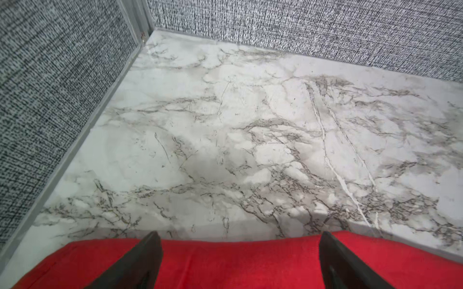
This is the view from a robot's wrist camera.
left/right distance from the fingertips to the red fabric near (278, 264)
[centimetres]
Just about 4.0 cm right.
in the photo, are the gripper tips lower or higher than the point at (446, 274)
In the photo, the gripper tips appear higher than the point at (446, 274).
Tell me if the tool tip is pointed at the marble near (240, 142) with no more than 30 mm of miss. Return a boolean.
true
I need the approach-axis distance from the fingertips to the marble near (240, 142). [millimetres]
That'd be 156 mm.
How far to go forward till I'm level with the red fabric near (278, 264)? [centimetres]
About 2.7 cm.
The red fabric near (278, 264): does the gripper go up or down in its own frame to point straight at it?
The gripper should go down.
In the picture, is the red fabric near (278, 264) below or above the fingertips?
The red fabric near (278, 264) appears below the fingertips in the picture.
